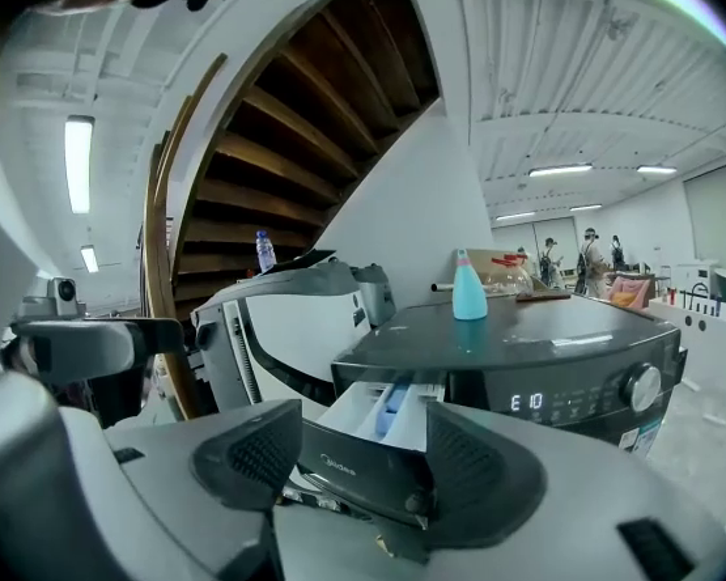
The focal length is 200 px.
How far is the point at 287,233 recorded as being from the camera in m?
1.768

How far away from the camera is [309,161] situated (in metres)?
1.312

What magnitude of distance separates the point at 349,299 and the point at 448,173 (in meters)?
1.550

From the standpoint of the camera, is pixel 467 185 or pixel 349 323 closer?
pixel 349 323

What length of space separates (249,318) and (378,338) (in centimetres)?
41.8

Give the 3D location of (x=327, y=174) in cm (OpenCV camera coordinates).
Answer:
(-30.0, -98.2, 154.2)

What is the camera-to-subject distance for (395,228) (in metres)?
1.712

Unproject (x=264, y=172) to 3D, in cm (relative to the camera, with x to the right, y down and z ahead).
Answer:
(-61.6, -75.0, 108.0)

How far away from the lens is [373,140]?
1.486 m

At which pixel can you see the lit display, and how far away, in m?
[527,401], 0.181 m

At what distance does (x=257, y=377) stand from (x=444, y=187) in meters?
1.863

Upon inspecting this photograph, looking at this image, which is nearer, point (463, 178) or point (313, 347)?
point (313, 347)

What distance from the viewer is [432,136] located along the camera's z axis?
1499 millimetres

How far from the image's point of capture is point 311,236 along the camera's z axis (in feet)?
6.501

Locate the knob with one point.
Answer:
(642, 386)

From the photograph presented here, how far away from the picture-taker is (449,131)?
146.0 centimetres

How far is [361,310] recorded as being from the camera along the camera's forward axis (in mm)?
823

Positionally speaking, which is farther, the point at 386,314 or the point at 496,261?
the point at 386,314

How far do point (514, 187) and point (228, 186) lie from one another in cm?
496.0

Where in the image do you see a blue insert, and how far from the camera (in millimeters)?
(394,398), 277 millimeters
